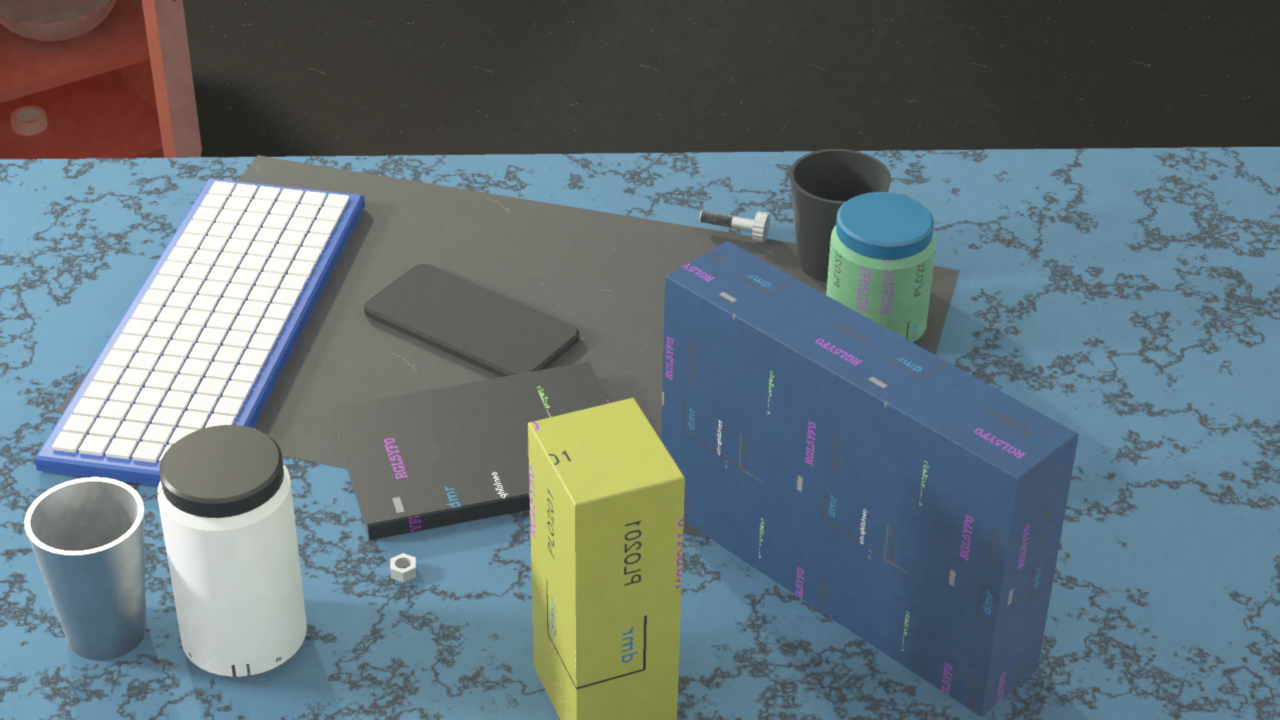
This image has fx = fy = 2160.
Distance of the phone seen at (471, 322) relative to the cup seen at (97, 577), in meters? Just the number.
0.41
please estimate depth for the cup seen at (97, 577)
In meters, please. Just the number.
1.28
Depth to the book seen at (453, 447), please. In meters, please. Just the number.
1.48
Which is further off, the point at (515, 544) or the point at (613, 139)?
point at (613, 139)
